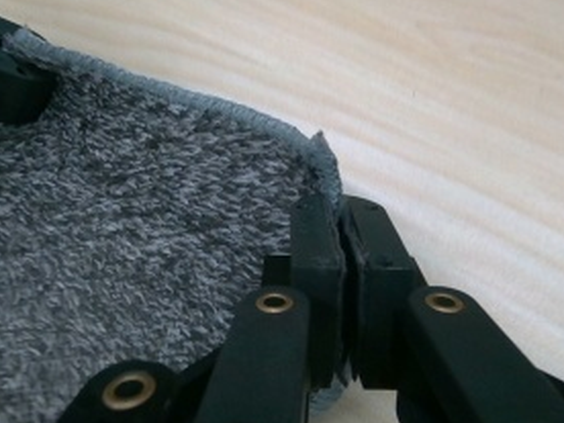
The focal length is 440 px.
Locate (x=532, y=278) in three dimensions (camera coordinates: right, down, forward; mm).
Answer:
(80, 21, 139)

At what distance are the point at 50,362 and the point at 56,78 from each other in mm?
80

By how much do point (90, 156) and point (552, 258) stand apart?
0.486 feet

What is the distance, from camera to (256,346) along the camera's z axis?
6.1cm

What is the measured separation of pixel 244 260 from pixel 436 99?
11.3cm

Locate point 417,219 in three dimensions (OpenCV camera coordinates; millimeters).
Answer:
(47, 3, 152)

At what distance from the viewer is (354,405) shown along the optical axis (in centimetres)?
12.6

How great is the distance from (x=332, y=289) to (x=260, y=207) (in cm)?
3.3

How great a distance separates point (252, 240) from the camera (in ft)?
0.340

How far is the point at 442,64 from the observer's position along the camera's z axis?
180 mm

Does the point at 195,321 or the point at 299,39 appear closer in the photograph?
the point at 195,321

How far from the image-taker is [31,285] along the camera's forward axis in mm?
128

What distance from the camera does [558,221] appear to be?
146mm

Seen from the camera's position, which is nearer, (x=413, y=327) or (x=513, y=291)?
(x=413, y=327)

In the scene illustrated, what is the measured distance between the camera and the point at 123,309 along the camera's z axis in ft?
0.383

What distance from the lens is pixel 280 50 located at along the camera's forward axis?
19.3cm

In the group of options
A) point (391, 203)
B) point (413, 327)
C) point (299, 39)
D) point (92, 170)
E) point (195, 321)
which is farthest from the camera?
point (299, 39)

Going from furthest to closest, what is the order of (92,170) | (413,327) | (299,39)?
1. (299,39)
2. (92,170)
3. (413,327)

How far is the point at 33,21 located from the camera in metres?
0.219

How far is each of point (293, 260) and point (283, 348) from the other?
0.019 metres

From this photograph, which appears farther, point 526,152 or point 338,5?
point 338,5

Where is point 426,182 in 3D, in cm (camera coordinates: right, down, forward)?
(5.2, -1.0, 15.7)
